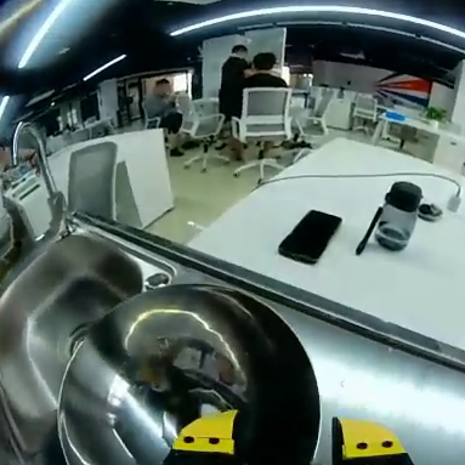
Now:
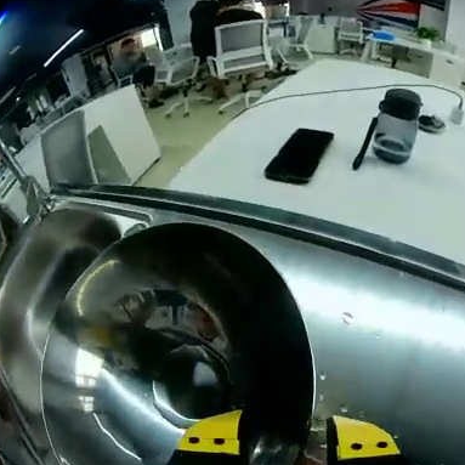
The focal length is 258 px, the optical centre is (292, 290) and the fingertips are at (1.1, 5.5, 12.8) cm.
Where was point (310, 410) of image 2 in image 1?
[311, 458]
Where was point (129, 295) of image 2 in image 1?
[164, 336]
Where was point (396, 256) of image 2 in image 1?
[387, 334]
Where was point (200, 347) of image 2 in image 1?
[216, 392]
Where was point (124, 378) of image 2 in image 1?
[140, 403]
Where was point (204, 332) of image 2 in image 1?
[225, 377]
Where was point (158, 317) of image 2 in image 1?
[186, 359]
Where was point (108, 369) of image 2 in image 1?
[132, 394]
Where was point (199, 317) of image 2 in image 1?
[224, 365]
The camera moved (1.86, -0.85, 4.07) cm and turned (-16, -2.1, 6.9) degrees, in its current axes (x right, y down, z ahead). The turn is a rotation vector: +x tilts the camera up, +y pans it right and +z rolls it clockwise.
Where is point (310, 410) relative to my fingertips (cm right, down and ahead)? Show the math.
In image 1: (311, 458)
Lens distortion: too large to triangulate
Depth by eye ≈ 10.6 cm
Right of the camera ≈ 0.8 cm
Down from the camera ≈ 5.4 cm
From the fingertips = (right, down, depth) − fingertips = (0.8, 5.4, 10.6) − (1.1, 5.5, 12.8) = (-0.3, -0.1, -2.2) cm
Between the fingers? yes
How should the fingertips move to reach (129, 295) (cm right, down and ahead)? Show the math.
In image 1: (164, 336)
Lens distortion: too large to triangulate
Depth by eye ≈ 15.9 cm
Right of the camera ≈ -11.8 cm
Down from the camera ≈ 0.4 cm
From the fingertips = (right, down, depth) − fingertips = (-11.8, 0.4, 15.9) − (1.1, 5.5, 12.8) = (-12.9, -5.1, 3.1) cm
Between the fingers? no
